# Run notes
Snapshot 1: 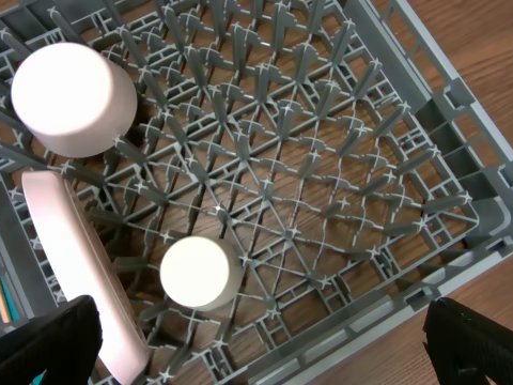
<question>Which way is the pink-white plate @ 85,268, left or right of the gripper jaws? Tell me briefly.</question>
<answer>Left.</answer>
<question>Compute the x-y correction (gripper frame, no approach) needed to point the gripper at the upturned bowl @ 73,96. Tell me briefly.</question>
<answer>Adjust 7.3 inches to the left and 0.6 inches up.</answer>
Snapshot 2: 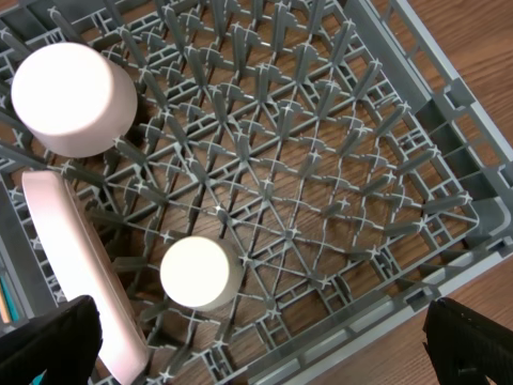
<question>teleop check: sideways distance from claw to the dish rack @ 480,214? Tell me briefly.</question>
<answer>9.6 inches to the right, roughly.</answer>
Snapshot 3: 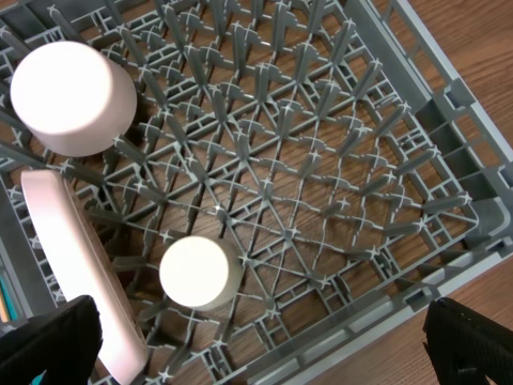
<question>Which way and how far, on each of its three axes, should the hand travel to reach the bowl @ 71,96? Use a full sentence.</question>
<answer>I'd say 7.3 inches to the left, 0.6 inches up and 10.5 inches forward.</answer>
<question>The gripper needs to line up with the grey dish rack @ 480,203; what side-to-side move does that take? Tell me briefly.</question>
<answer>Something like 9.4 inches to the right.</answer>
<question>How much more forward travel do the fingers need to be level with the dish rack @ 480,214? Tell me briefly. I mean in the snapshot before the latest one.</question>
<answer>Around 10.8 inches forward.</answer>
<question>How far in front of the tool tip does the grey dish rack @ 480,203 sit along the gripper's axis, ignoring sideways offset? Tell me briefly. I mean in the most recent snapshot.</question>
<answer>10.7 inches along the approach axis.</answer>
